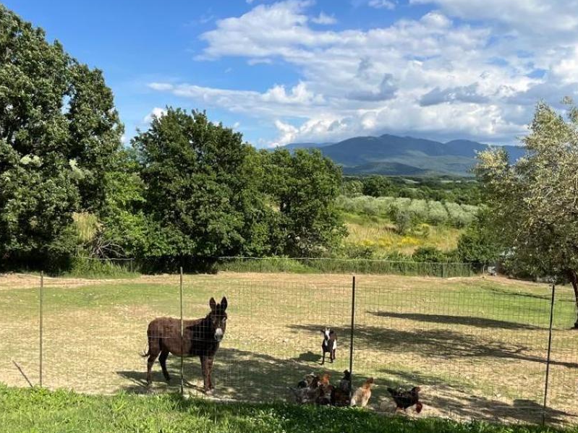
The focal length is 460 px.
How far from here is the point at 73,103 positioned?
27.2 metres

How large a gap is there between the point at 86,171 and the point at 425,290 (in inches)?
813

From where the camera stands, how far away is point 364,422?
5530mm

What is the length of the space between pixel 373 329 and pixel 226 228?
1725 cm

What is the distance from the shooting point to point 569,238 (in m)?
11.5

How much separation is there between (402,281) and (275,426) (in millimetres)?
23395

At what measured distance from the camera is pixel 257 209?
113 ft

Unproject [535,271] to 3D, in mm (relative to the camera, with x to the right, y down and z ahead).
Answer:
(7841, 1775, 14612)

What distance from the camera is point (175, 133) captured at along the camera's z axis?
32.3 metres

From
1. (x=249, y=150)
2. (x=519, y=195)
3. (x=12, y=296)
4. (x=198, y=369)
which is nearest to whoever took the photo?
(x=198, y=369)

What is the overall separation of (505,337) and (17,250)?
80.3ft

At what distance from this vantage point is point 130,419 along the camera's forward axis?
5.27m

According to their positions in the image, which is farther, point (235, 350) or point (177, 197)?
point (177, 197)

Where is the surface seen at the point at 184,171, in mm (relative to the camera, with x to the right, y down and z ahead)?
(-7355, -3100, 32265)

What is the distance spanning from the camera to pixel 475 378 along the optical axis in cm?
992

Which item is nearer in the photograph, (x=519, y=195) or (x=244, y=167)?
(x=519, y=195)

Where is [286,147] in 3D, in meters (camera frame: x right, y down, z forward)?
(-0.32, -6.59, 44.21)

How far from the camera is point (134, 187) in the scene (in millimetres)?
31579

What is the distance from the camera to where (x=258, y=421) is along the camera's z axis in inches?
208

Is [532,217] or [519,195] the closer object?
[532,217]

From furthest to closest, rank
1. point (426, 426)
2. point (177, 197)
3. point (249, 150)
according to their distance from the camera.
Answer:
point (249, 150)
point (177, 197)
point (426, 426)

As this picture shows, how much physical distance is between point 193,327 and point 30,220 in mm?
20267

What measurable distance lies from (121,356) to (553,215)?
10261 mm
